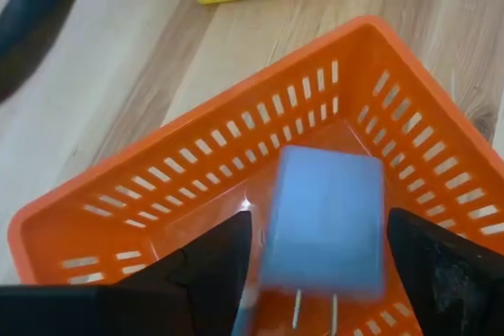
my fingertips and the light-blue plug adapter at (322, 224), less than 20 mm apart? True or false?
True
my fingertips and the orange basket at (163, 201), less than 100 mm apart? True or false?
True
